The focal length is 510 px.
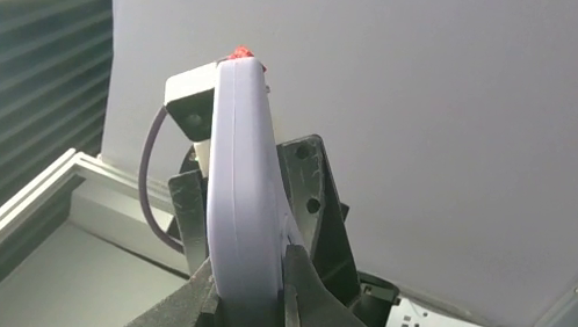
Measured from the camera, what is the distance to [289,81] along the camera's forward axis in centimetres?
79.2

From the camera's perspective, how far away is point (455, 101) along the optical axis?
73.6 centimetres

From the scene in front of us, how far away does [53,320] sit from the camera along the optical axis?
10.221ft

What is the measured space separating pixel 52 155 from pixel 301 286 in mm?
3540

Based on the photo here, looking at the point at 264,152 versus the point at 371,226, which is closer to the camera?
the point at 264,152

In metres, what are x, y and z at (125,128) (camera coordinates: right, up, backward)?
(-0.300, 0.064, -0.923)

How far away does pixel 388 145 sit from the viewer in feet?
2.63

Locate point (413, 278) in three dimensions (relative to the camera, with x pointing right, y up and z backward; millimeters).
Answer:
(231, -215, -927)

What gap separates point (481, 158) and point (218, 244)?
73.9 cm

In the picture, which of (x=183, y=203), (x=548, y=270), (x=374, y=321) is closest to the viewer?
(x=183, y=203)

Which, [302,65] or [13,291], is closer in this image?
[302,65]

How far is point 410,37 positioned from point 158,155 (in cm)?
49.4

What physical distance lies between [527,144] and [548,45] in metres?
0.15

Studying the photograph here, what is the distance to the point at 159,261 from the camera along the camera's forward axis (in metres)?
3.67

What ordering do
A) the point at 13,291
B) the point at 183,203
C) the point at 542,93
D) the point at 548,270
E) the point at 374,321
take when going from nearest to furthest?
the point at 183,203, the point at 374,321, the point at 542,93, the point at 548,270, the point at 13,291

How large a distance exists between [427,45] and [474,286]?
1.492ft

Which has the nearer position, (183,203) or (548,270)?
(183,203)

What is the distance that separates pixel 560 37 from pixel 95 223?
3556 millimetres

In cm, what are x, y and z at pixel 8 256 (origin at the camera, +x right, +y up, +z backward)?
(-180.8, -60.3, -317.4)

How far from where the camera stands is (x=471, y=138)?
758 mm

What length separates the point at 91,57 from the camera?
3.37 metres

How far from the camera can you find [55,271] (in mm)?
3376

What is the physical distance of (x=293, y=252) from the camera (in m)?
0.13
